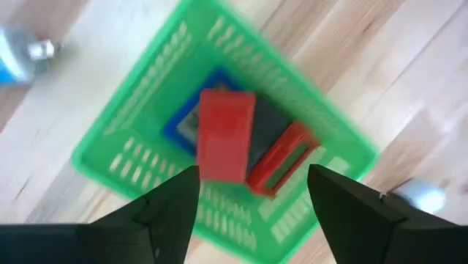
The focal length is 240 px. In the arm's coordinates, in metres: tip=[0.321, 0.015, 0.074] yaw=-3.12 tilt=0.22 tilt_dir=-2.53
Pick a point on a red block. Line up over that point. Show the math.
Red block: at (227, 106)
Going straight down, the gripper lands at: (235, 142)
Offset right in the picture ~ -0.005 m
Offset up in the picture ~ 0.025 m
Picture right, in the arm's axes = (cos(yaw), sin(yaw)) = (cos(-3.12), sin(-3.12)) = (-1.000, -0.022)
Picture up, in the arm's axes = (-sin(yaw), cos(yaw)) = (0.022, -1.000)
Move = offset right * picture right + offset up * picture up = -0.005 * (-1.000, -0.022) + 0.025 * (0.022, -1.000) = (0.006, -0.025) m
Goal = tip + move = (0.321, 0.015) + (0.006, -0.025) = (0.327, -0.010) m
Distance to move = sqrt(0.006**2 + (-0.025)**2) = 0.026 m
Already lined up (within 0.02 m)? 0.026 >= 0.02, so no
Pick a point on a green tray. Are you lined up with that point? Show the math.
Green tray: at (126, 156)
Going straight down, the gripper lands at: (235, 142)
Offset right in the picture ~ -0.071 m
Offset up in the picture ~ -0.004 m
Picture right, in the arm's axes = (cos(yaw), sin(yaw)) = (cos(-3.12), sin(-3.12)) = (-1.000, -0.022)
Picture up, in the arm's axes = (-sin(yaw), cos(yaw)) = (0.022, -1.000)
Move = offset right * picture right + offset up * picture up = -0.071 * (-1.000, -0.022) + (-0.004) * (0.022, -1.000) = (0.071, 0.006) m
Goal = tip + move = (0.321, 0.015) + (0.071, 0.006) = (0.392, 0.021) m
Distance to move = sqrt(0.071**2 + 0.006**2) = 0.071 m
Lined up (within 0.02 m)? 0.071 >= 0.02, so no
